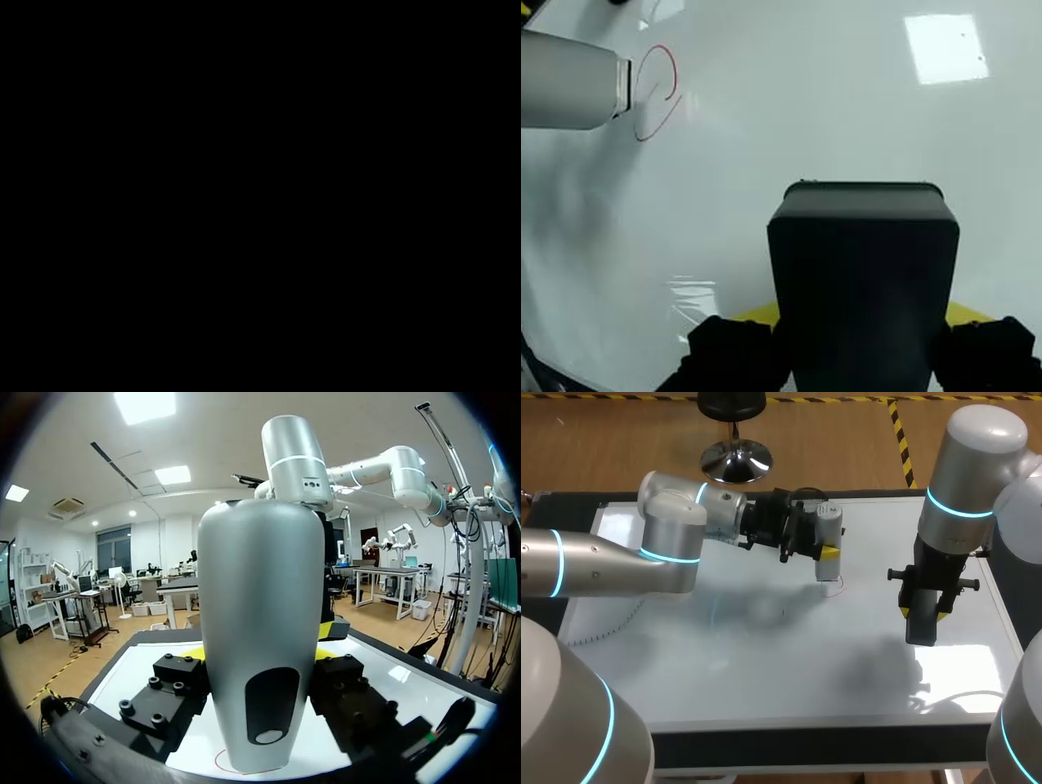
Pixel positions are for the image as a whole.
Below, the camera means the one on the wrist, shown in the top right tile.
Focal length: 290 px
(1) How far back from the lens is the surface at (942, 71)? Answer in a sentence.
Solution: It's about 156 mm away.
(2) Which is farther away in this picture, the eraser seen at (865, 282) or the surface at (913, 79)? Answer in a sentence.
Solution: The surface at (913, 79) lies farther out.
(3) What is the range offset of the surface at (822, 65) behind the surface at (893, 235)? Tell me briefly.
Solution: Looks like 108 mm.
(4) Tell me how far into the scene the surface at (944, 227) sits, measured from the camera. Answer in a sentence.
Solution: I'd say 65 mm.
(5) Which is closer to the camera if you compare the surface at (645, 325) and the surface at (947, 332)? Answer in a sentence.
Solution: It looks like the surface at (947, 332) is nearer.
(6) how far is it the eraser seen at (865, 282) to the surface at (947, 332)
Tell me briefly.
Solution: 36 mm
